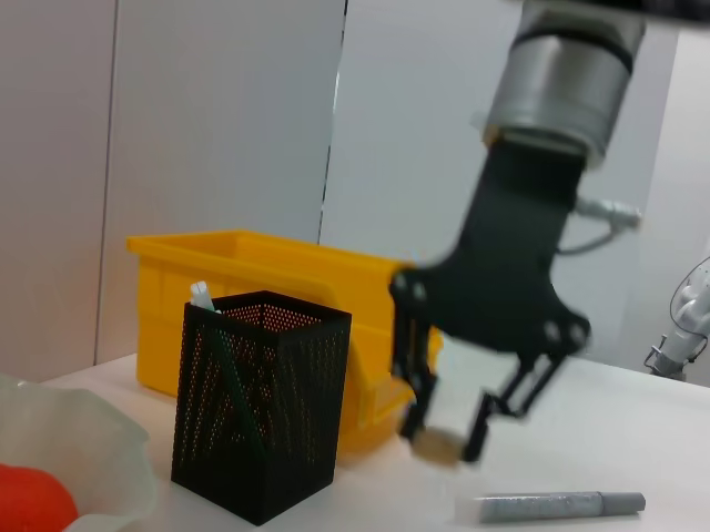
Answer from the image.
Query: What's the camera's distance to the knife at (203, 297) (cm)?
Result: 38.3
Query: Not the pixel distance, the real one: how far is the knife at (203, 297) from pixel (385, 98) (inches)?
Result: 21.7
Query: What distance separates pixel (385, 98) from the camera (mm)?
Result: 864
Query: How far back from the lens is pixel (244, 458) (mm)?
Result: 369
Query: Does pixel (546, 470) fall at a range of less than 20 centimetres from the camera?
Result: no
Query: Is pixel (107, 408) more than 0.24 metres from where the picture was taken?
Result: yes
